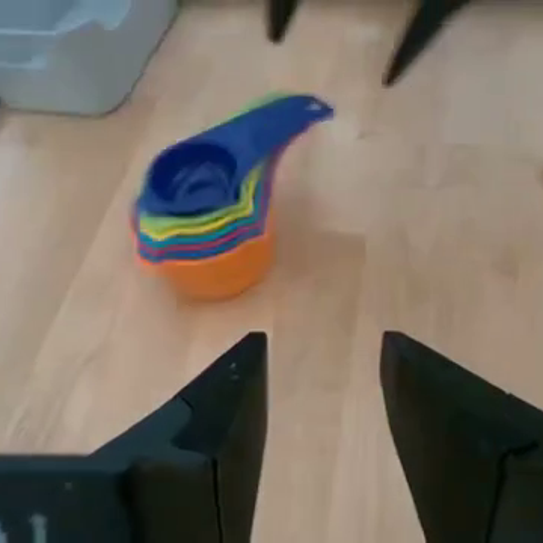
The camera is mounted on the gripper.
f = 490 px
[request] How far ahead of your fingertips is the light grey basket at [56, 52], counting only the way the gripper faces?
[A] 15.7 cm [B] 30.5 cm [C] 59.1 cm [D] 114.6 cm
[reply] [B] 30.5 cm
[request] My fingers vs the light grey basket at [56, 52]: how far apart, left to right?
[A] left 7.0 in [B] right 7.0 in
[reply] [A] left 7.0 in
